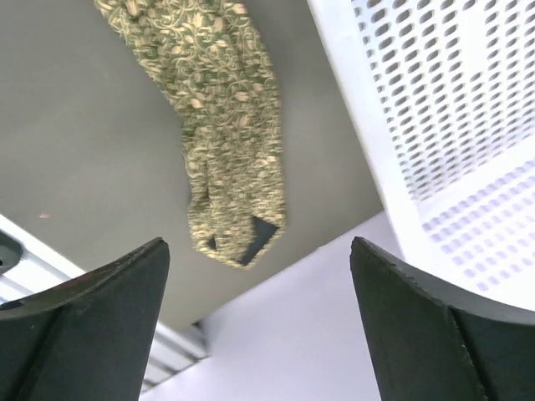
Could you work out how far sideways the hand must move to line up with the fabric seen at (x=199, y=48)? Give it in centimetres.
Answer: Left by 3.7 centimetres
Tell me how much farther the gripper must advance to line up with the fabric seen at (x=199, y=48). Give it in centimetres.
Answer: Approximately 11.9 centimetres
